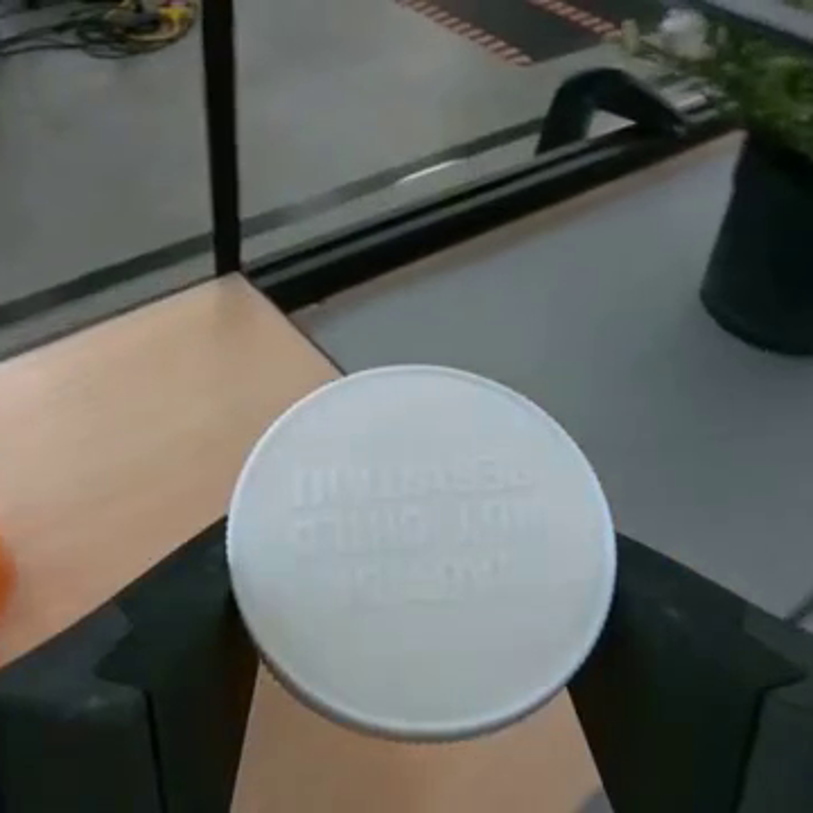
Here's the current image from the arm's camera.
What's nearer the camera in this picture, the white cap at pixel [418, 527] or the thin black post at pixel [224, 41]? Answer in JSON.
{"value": "white cap"}

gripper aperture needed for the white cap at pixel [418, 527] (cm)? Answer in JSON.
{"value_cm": 3.9}

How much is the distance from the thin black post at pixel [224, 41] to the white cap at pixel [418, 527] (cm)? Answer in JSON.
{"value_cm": 18.4}

